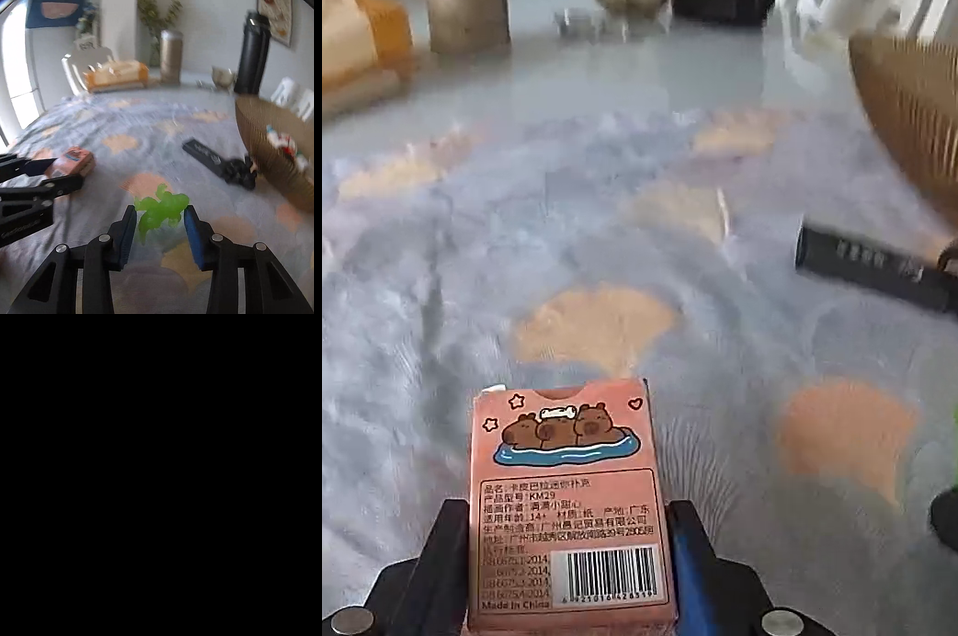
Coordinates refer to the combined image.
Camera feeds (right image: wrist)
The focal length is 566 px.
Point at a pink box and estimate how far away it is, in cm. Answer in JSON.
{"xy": [569, 502], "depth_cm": 11.0}
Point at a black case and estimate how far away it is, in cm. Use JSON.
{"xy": [862, 257], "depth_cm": 20.6}
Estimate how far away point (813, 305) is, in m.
0.20
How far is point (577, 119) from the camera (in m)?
0.32
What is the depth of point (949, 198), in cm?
20.7
